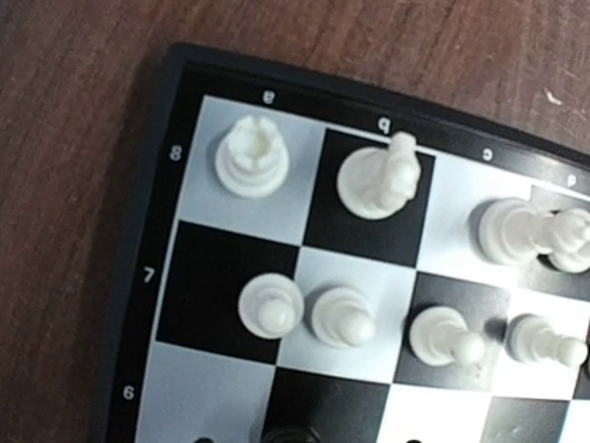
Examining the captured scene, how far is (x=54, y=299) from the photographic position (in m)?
0.129

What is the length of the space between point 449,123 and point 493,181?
0.069 feet

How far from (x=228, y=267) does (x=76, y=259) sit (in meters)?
0.049

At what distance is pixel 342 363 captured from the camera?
121 mm

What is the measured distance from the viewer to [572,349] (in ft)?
0.342

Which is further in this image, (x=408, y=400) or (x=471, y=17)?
(x=471, y=17)

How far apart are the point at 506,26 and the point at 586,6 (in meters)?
0.045

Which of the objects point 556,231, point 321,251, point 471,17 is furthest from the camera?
point 471,17

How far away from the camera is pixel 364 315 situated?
114 millimetres

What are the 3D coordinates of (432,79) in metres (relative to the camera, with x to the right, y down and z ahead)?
(0.044, -0.046, 0.145)

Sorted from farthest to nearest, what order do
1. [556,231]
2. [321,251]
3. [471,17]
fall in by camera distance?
[471,17], [321,251], [556,231]

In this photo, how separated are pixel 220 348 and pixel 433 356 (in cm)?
5.5

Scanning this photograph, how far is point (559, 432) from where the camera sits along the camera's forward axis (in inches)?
5.01

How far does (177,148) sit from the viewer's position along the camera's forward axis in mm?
119

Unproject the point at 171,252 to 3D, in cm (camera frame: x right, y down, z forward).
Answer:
(-3.1, 0.8, 11.8)

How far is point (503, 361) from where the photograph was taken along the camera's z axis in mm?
126

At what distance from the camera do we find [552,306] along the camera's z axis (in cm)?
12.8

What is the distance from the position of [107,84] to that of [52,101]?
0.061ft

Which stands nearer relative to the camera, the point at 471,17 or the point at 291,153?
the point at 291,153

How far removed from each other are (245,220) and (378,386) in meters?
0.056

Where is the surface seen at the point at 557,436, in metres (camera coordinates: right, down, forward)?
(0.083, 0.069, 0.127)

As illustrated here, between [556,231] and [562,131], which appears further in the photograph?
[562,131]

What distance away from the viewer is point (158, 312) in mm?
117
